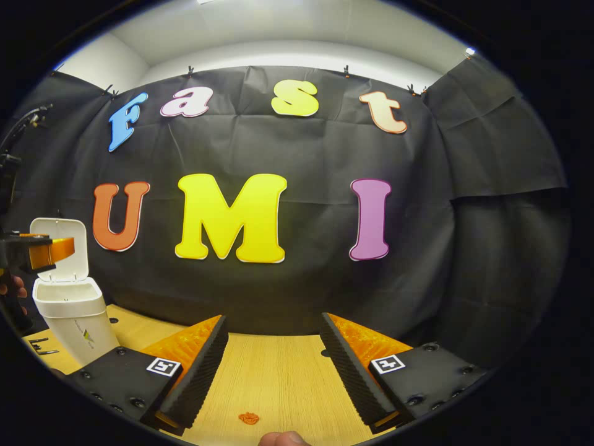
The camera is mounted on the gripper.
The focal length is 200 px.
1. Kindly provide the distance between the table at column 273, row 378 and the spot at column 174, row 260. Measure in mm. Leave out the unit.
536
2. what's the real distance the spot at column 229, row 102 to the spot at column 229, row 310
Measure in mm. Leave out the unit.
937
3. distance from camera to the spot at column 229, row 310 (mm)? Leave out the unit.
603
4. What's the depth to the spot at column 227, row 280 (mm)? Leave out the unit.
589
